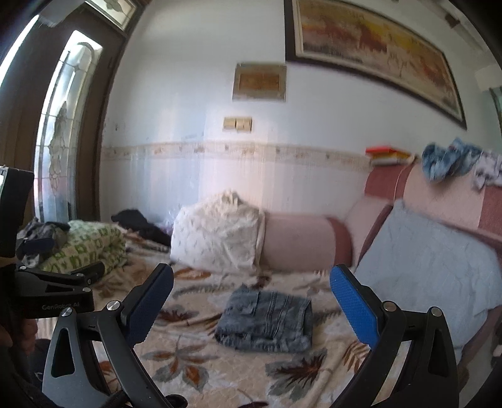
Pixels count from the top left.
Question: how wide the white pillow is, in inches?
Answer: Close to 15.7 inches.

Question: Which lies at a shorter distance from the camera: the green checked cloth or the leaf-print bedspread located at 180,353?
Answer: The nearer one is the leaf-print bedspread.

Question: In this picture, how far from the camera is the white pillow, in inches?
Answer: Close to 29.9 inches.

